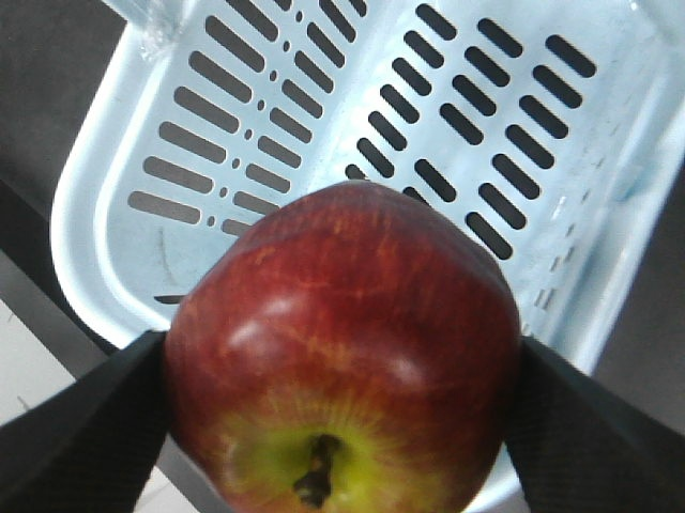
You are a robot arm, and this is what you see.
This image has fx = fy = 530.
<question>how far away is the spot at pixel column 597, row 117 from the camera in this shot
In cm, please. Tell me briefly.</question>
<answer>About 29.6 centimeters from the camera.</answer>
<question>how far is the spot at pixel column 669, row 482 from the spot at pixel column 120, row 448 in real life
In cm, please. Tell me briefly.</question>
<answer>About 8.4 centimeters.</answer>
<question>Give the pixel coordinates of the red apple.</question>
<answer>column 343, row 342</answer>
